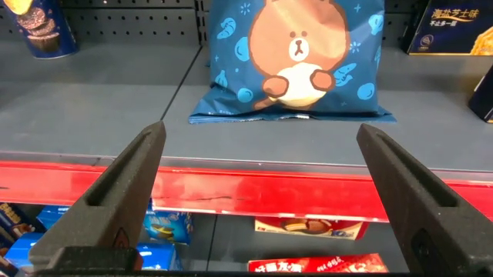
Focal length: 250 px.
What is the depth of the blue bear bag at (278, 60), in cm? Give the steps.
True size ≈ 15.3 cm
Opposite edges: (210, 61), (379, 59)
Apparent size = √((379 - 210)² + (61 - 59)²) = 169 px
Depth = focal length · true size / apparent size = 250 · 15.3 / 169 = 22.6 cm
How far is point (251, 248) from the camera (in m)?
0.56
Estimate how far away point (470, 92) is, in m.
0.29
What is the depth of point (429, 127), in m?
0.24
